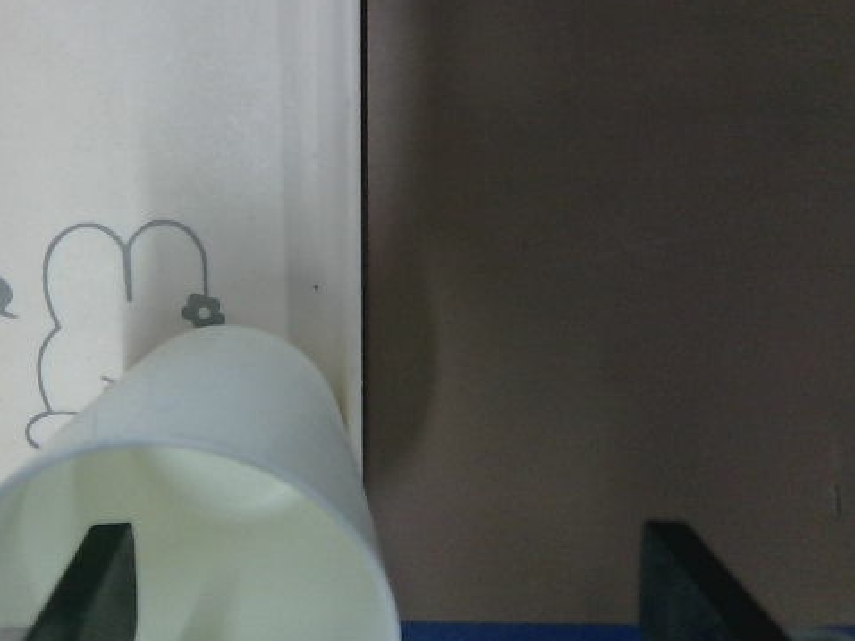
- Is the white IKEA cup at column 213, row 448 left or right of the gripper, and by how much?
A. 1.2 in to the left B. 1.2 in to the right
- A. 1.2 in to the left
